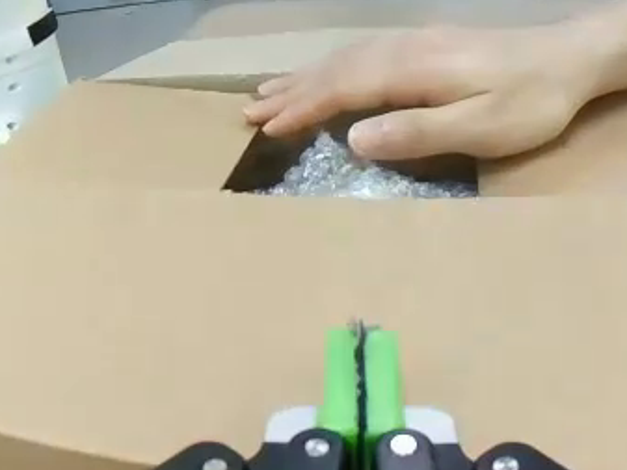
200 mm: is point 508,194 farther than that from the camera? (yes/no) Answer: yes
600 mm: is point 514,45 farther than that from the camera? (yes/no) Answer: no
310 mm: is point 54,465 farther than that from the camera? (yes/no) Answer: no
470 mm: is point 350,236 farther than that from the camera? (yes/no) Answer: no
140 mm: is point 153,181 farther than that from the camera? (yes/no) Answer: yes
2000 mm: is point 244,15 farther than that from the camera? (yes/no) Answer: no
